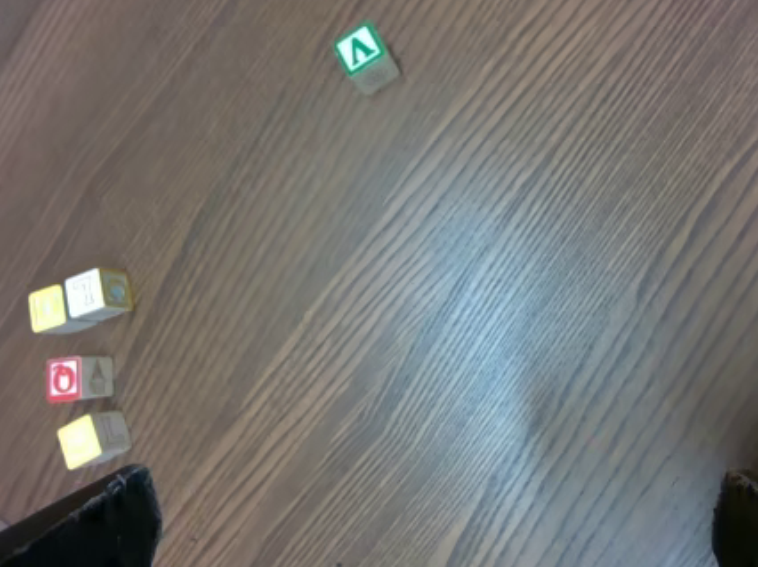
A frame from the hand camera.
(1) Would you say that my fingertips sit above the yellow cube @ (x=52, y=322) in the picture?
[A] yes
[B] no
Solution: B
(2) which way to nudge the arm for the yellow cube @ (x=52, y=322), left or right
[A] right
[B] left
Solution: B
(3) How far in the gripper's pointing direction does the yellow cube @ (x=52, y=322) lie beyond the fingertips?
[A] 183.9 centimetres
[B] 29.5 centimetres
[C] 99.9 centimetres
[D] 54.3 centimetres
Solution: B
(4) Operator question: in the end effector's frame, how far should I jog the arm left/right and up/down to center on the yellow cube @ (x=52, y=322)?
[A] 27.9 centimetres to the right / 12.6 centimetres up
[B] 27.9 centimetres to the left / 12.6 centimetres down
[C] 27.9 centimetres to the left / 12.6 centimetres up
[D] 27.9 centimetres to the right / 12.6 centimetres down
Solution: B
